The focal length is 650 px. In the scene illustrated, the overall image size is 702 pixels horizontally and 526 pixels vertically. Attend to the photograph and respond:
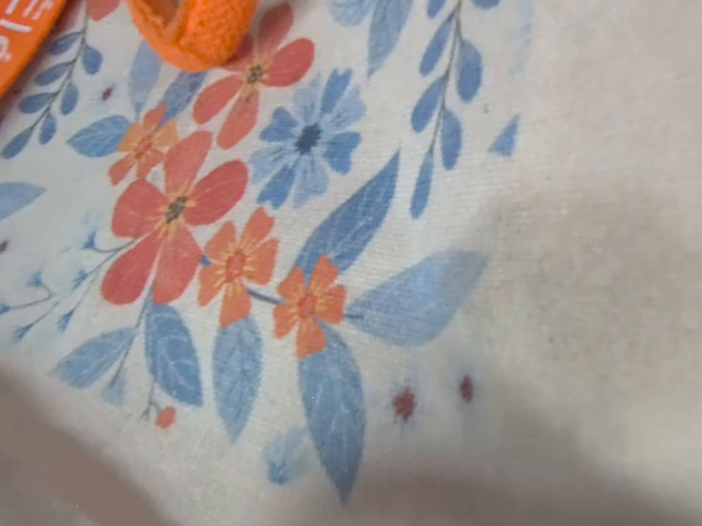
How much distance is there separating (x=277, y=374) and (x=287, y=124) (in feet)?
0.198

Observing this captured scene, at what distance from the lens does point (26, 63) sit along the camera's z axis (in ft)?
1.001

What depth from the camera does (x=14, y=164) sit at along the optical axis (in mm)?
290

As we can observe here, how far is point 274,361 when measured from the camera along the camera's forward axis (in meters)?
0.159

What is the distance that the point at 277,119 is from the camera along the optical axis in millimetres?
178

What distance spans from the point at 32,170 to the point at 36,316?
2.39 inches

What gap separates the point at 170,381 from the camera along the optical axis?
0.600 feet

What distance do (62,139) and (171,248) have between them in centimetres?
9.7

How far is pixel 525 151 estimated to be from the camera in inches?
4.23

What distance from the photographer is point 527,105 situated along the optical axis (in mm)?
108

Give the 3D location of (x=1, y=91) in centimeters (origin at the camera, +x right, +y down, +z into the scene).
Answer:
(-13.7, -6.6, 29.7)

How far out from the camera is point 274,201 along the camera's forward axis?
17.2cm

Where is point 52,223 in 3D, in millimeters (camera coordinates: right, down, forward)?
(-102, -14, 257)

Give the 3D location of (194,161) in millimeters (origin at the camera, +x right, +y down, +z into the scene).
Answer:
(-43, -28, 202)

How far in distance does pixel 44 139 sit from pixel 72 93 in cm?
2.1

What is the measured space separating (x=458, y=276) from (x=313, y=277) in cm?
4.5

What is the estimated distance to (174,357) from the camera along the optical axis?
184 millimetres
